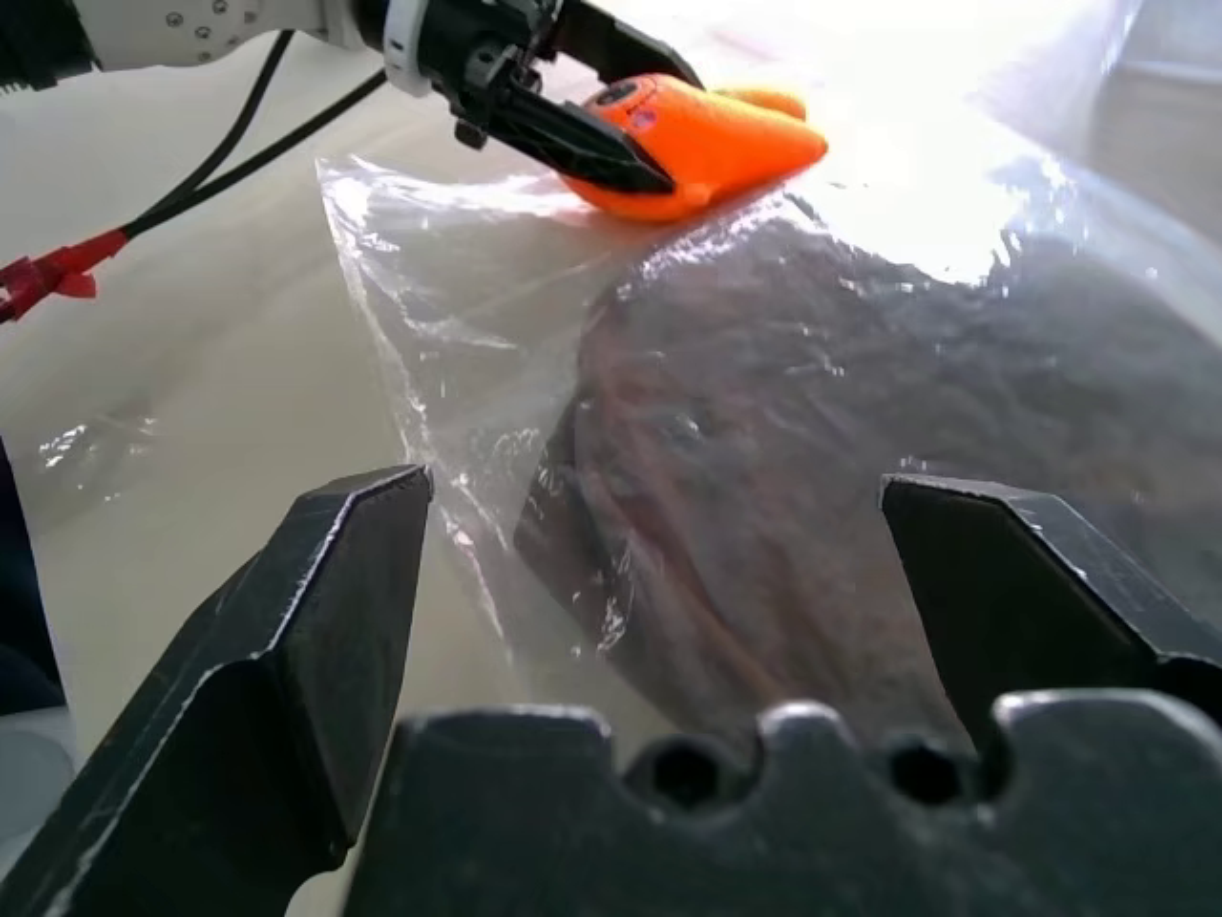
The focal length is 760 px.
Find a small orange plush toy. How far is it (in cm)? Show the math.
Position in the image: (728, 142)
Edge pixels: (687, 216), (704, 89)
Size in the image = sqrt((704 - 687)^2 + (216 - 89)^2) = 128 px
Actual size: about 4.9 cm
Distance from the camera = focal length * actual size / size in the image = 760 * 4.9 / 128 = 29.1 cm
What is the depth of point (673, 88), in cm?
27.4
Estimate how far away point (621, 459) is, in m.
0.195
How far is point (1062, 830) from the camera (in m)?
0.044
